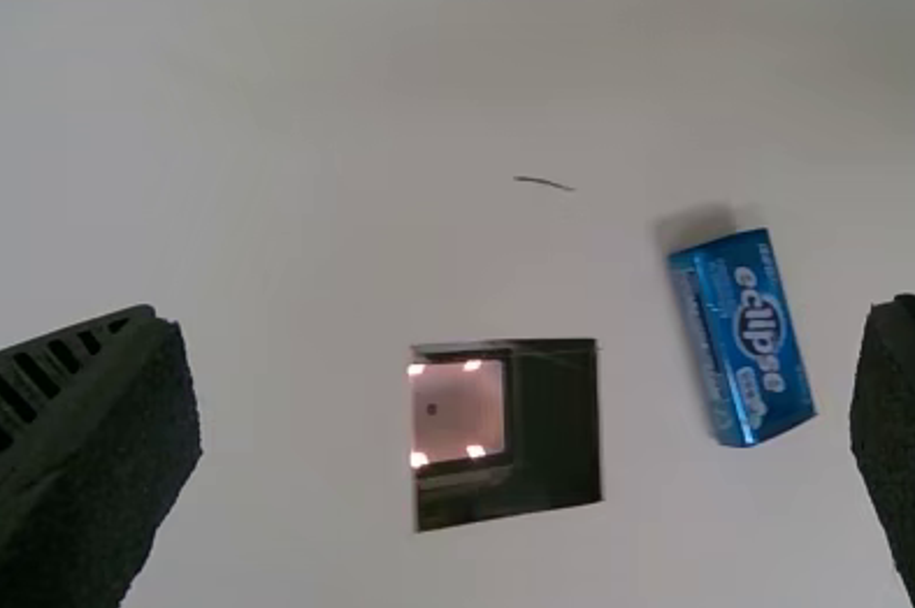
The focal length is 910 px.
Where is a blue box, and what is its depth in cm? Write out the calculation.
Position in the image: (730, 291)
Edge pixels: (715, 239), (769, 438)
Apparent size = √((769 − 715)² + (438 − 239)²) = 206 px
Real size ≈ 7.9 cm
Depth = focal length × real size / apparent size = 910 × 7.9 / 206 = 34.9 cm
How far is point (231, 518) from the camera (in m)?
0.270
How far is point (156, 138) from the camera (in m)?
0.270
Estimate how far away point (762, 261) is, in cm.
35.2
